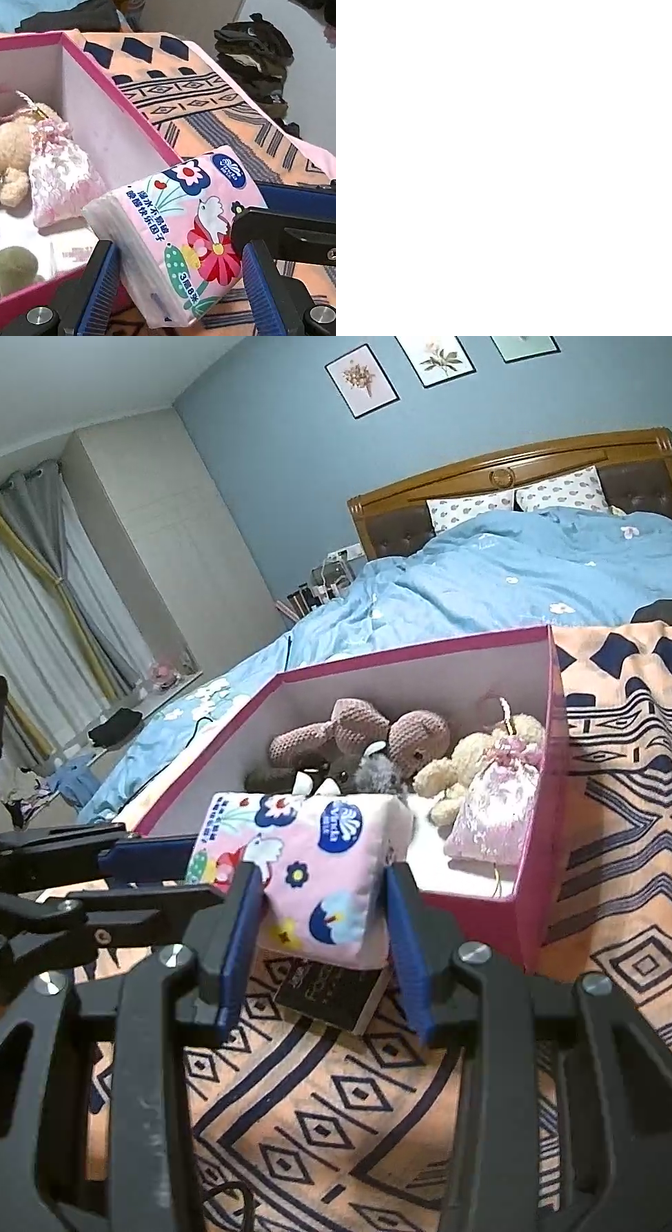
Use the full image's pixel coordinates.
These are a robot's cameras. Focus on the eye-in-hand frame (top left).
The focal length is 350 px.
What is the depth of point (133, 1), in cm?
232.9
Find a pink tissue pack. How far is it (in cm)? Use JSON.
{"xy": [181, 214], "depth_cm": 12.2}
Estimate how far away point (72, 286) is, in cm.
9.2
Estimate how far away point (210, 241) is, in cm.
12.4
